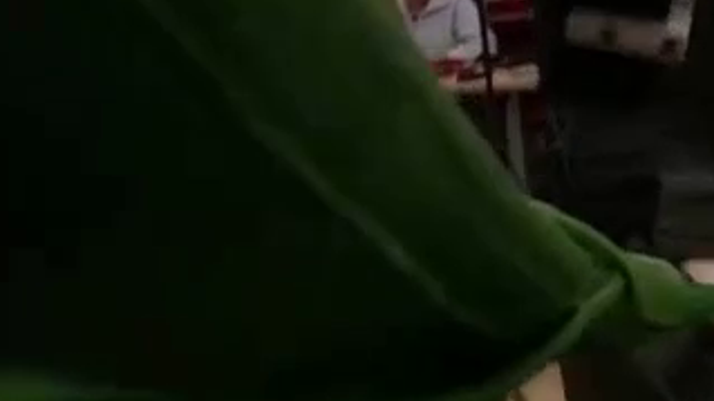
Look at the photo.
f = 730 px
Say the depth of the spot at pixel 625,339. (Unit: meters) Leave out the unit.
0.076

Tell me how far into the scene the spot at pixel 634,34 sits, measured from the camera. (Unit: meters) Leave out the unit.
0.208

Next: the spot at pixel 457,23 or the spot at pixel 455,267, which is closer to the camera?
spot at pixel 455,267

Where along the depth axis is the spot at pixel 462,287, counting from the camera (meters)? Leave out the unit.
0.073

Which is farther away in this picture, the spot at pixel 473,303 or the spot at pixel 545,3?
spot at pixel 545,3

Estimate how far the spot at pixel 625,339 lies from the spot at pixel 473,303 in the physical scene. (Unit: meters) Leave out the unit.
0.018

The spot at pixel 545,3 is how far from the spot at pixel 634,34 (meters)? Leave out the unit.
0.030

